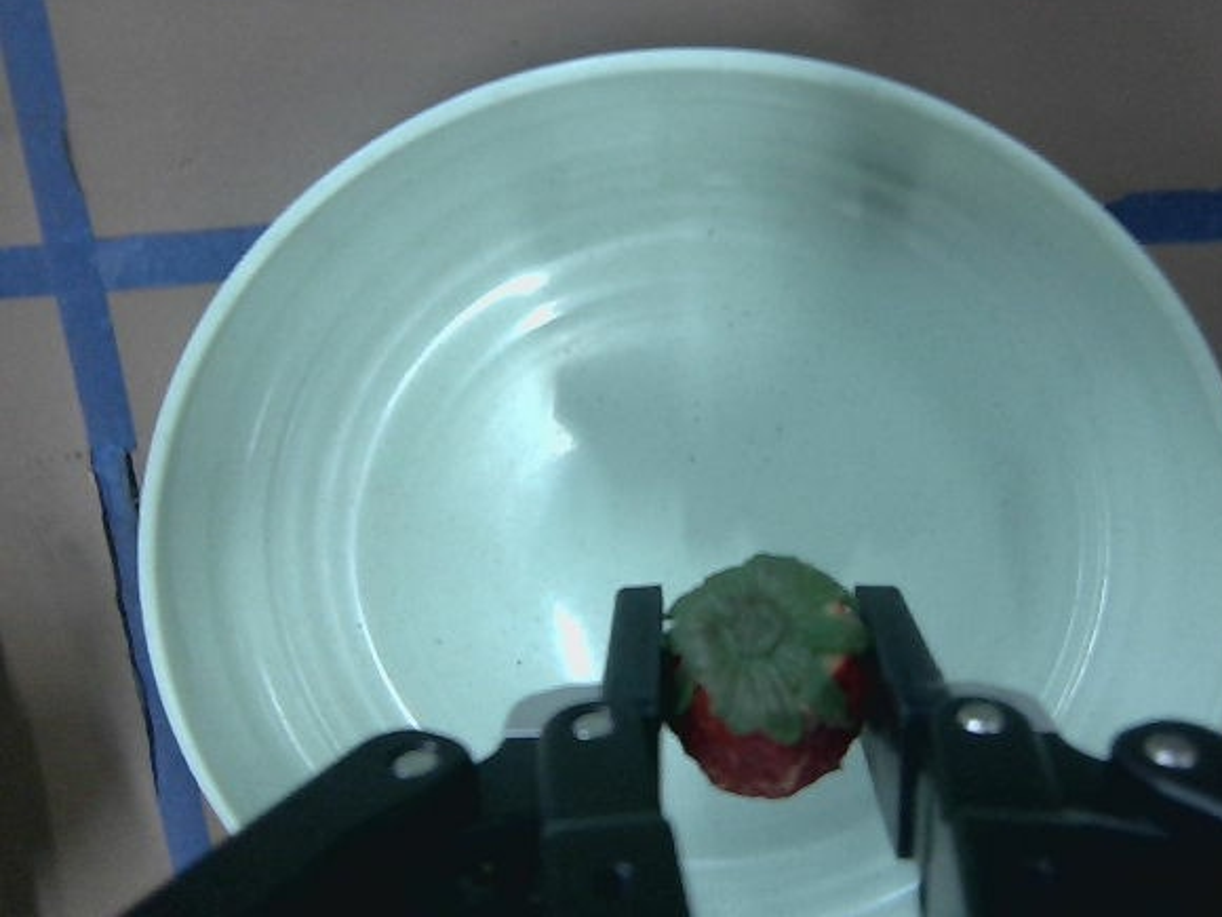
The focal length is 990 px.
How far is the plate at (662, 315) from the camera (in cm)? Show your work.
True size ~ 18.0 cm
Edge pixels: (151, 464), (1217, 371)
Apparent size = sqrt((1217 - 151)**2 + (464 - 371)**2) = 1070 px
Depth = focal length * true size / apparent size = 990 * 18.0 / 1070 = 16.7 cm
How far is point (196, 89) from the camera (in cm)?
17.9
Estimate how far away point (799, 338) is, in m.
0.182
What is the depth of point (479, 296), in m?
0.178
